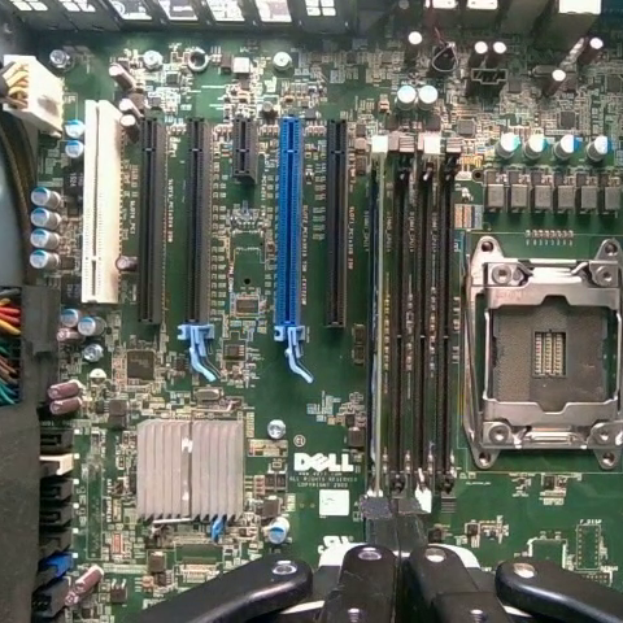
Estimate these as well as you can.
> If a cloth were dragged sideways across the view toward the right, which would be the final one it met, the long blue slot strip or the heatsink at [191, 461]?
the long blue slot strip
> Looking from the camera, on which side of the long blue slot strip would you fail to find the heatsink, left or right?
right
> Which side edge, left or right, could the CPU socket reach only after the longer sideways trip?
left
